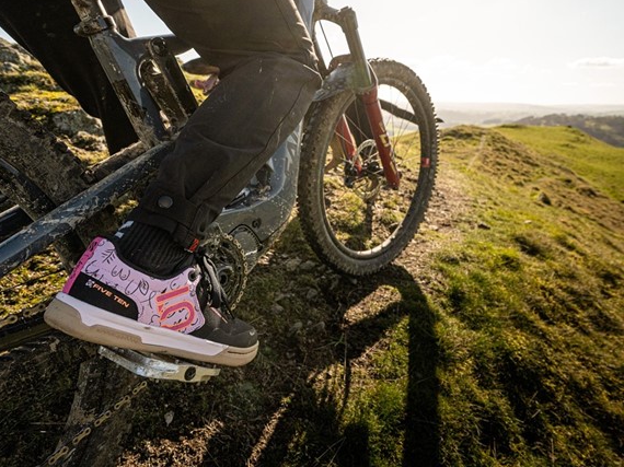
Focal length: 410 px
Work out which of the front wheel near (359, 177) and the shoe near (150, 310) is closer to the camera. the shoe
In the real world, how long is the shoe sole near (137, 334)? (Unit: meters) 0.260 meters
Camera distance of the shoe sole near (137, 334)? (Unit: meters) 0.517 meters
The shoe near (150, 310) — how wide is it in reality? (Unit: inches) 3.8 inches
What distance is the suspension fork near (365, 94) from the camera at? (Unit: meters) 1.148 meters
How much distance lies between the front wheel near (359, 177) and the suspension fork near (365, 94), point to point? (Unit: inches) 10.9 inches
